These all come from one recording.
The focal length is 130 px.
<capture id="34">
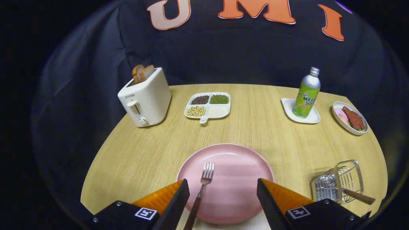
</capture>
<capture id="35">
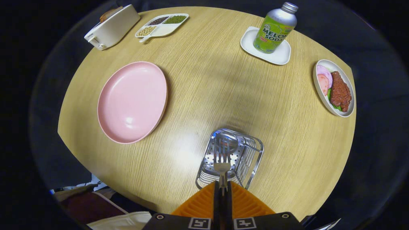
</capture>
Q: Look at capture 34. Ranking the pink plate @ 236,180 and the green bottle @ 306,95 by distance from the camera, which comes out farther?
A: the green bottle
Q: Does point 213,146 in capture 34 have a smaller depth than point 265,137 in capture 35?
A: no
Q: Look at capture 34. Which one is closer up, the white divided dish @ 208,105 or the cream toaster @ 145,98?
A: the cream toaster
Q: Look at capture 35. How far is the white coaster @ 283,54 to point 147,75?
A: about 34.5 centimeters
